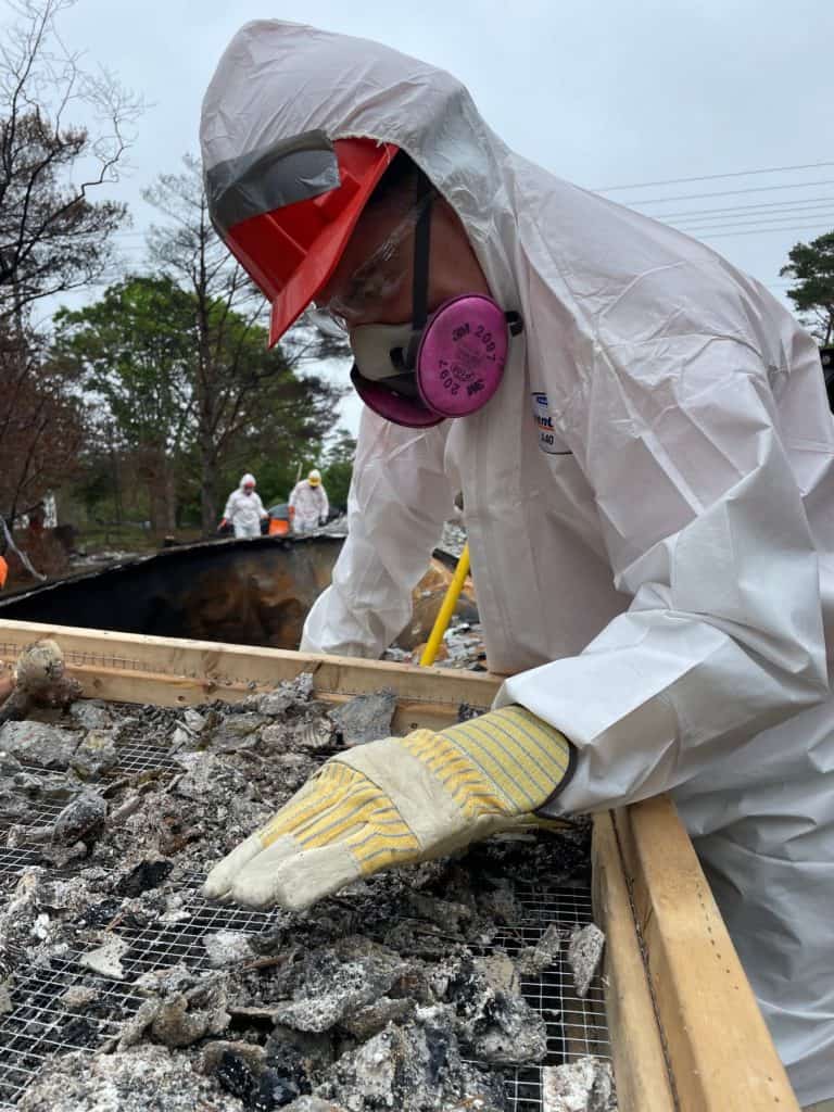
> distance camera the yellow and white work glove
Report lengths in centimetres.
61 centimetres
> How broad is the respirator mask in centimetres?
13 centimetres
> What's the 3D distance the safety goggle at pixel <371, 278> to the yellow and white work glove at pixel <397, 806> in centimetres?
38 centimetres
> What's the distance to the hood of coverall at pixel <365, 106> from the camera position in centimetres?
72 centimetres
